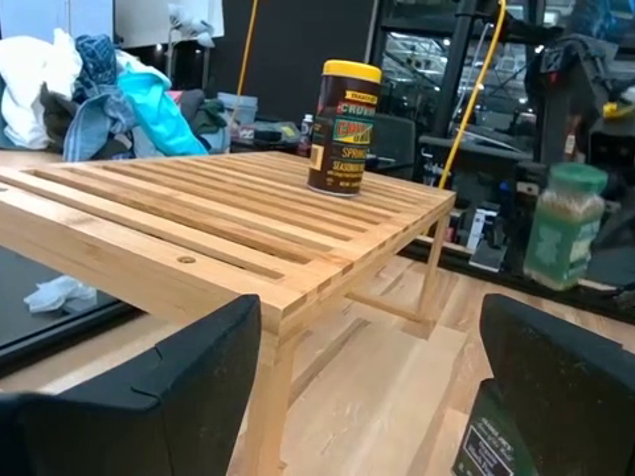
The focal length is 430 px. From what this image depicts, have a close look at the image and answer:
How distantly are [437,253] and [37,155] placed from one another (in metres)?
1.17

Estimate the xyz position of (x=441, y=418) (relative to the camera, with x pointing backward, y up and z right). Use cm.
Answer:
(-37.9, -16.2, 11.1)

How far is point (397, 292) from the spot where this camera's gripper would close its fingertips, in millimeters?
535

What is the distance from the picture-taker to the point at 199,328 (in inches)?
3.34

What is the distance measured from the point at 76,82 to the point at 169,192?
3.957 ft

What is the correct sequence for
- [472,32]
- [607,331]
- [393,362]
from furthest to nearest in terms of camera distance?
[472,32]
[607,331]
[393,362]

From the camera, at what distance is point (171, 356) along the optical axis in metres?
0.07

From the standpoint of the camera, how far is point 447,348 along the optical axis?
498 mm

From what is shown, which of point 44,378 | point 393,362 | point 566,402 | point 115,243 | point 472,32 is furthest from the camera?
point 472,32

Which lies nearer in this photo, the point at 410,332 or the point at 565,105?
the point at 410,332

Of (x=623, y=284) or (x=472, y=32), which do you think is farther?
(x=472, y=32)

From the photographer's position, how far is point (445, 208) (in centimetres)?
47.4

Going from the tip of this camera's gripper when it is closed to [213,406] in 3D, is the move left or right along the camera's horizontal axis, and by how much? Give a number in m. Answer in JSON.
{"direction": "left", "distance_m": 0.031}

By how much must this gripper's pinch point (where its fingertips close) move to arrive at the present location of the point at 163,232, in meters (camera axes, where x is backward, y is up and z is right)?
(-0.119, 0.024, -0.094)

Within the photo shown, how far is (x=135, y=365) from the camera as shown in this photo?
7.0 cm

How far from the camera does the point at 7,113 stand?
1263 mm

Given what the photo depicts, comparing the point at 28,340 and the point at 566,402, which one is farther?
the point at 28,340

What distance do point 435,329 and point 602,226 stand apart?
0.746 feet

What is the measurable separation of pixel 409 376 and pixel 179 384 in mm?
408

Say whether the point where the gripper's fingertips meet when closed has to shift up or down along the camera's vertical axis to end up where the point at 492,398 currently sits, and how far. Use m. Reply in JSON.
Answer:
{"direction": "down", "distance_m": 0.088}

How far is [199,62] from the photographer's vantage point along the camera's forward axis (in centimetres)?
435.0

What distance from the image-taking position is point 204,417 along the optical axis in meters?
0.07

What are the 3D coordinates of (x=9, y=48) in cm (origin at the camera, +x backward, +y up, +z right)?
(-123.1, 54.0, -87.4)

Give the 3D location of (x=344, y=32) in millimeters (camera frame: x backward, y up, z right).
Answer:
(-3559, 1707, 226)

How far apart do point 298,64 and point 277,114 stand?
0.46m

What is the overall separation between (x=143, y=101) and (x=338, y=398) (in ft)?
3.93

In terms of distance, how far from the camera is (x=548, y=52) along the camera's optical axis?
680mm
